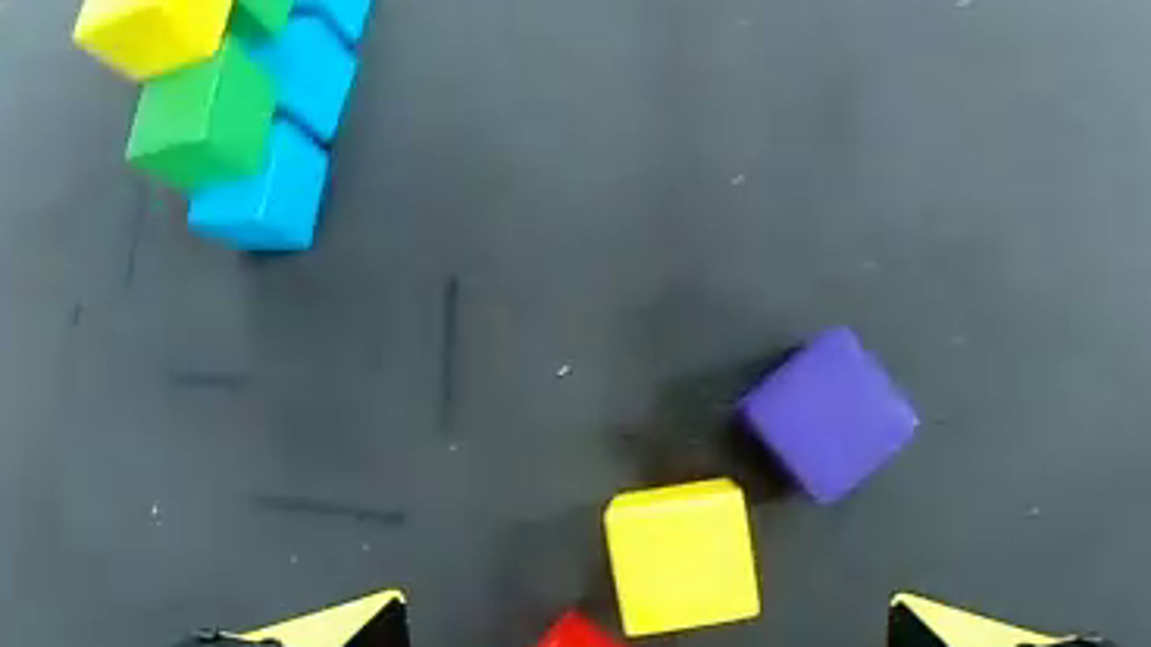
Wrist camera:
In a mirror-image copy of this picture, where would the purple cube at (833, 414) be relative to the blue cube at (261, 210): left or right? Left.
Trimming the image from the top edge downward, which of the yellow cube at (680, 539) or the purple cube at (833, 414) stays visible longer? The yellow cube.
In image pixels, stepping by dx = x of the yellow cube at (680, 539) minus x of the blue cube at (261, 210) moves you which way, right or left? Right.
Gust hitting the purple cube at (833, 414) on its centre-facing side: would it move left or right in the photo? Right.
